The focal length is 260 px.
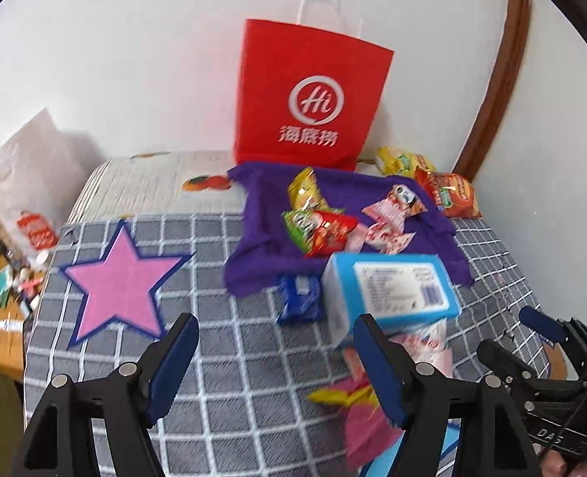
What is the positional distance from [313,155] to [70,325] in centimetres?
44.1

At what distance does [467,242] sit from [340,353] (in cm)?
38.7

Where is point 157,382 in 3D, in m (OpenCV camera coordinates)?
(-0.041, 0.044, 0.062)

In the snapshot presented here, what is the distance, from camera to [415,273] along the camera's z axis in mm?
273

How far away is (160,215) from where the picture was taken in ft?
1.08

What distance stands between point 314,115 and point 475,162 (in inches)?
24.04

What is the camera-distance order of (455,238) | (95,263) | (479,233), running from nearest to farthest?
(95,263) → (455,238) → (479,233)

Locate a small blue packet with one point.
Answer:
[299,298]

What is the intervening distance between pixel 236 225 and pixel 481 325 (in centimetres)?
40.8

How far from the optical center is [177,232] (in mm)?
319

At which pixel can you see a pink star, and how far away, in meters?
(121,281), 0.252 meters

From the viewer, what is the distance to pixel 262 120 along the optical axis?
366 millimetres

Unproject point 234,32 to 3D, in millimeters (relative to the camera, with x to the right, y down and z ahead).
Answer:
(-94, -361, 335)

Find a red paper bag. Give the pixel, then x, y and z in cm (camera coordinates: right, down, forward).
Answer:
(310, 92), at (2.8, -21.8, 34.2)

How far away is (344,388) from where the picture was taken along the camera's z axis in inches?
8.67

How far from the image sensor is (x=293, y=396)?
21.1cm

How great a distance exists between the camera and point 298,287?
282 mm

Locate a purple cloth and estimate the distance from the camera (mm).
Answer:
(263, 261), 273 mm

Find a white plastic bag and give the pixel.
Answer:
[37,160]

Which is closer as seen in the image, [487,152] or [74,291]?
[74,291]

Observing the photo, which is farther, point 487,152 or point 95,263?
point 487,152

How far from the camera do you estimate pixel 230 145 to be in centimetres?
49.9

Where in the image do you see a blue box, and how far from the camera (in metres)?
(393, 289), 0.252 metres
